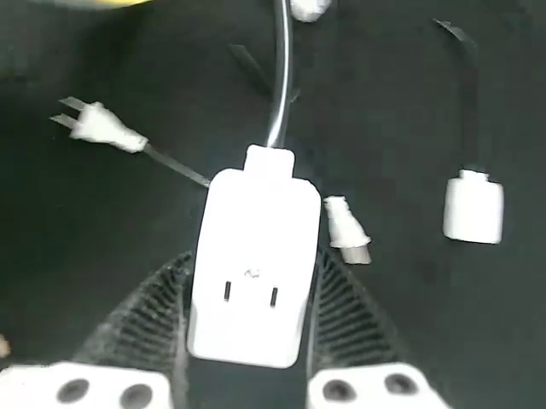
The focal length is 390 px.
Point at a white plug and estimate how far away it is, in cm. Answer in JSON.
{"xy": [474, 199], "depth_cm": 33.2}
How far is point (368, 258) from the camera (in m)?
0.317
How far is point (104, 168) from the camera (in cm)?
26.2
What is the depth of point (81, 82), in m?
0.254
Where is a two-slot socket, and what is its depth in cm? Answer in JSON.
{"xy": [228, 283], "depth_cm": 10.7}
